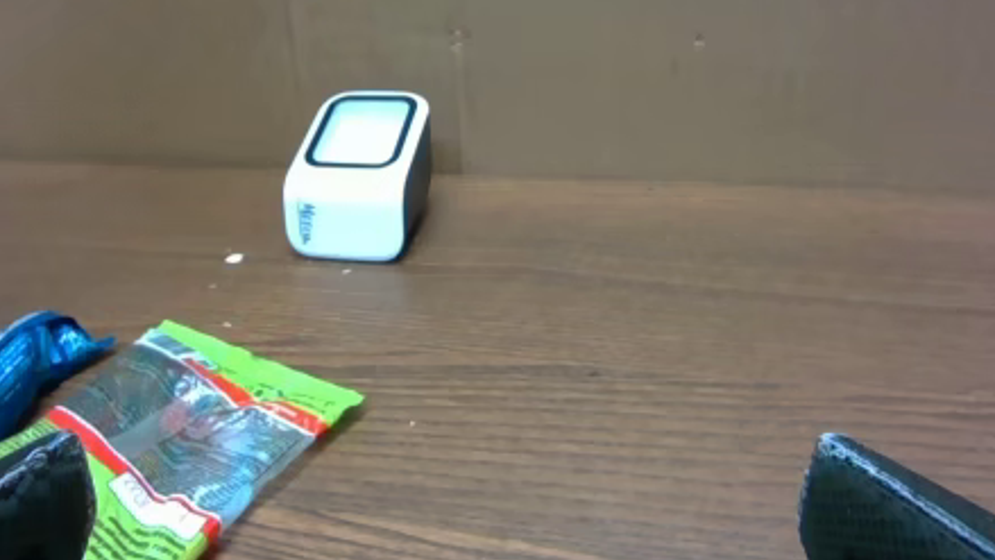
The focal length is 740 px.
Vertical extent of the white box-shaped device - 0.088 meters
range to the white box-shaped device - 0.517 meters
